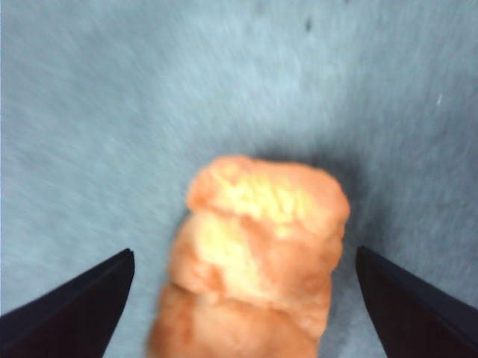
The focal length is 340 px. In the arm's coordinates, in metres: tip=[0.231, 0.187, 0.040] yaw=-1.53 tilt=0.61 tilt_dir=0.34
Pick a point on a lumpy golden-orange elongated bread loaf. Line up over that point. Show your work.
Lumpy golden-orange elongated bread loaf: at (258, 261)
Where the gripper would land: (247, 258)
Gap right in the picture ≈ 0.007 m
Gap up in the picture ≈ 0.000 m
Picture right, in the arm's axes = (cos(yaw), sin(yaw)) = (cos(-1.53), sin(-1.53)) = (0.041, -0.999)
Picture up, in the arm's axes = (-sin(yaw), cos(yaw)) = (0.999, 0.041)
Move = gap right × picture right + gap up × picture up = 0.007 × (0.041, -0.999) + 0.000 × (0.999, 0.041) = (0.000, -0.007) m
New position = tip + move = (0.231, 0.187) + (0.000, -0.007) = (0.231, 0.180) m
Length of the move = √(0.000² + (-0.007)²) = 0.007 m
Lined up before moving (within 0.02 m)? 0.007 < 0.02, so yes
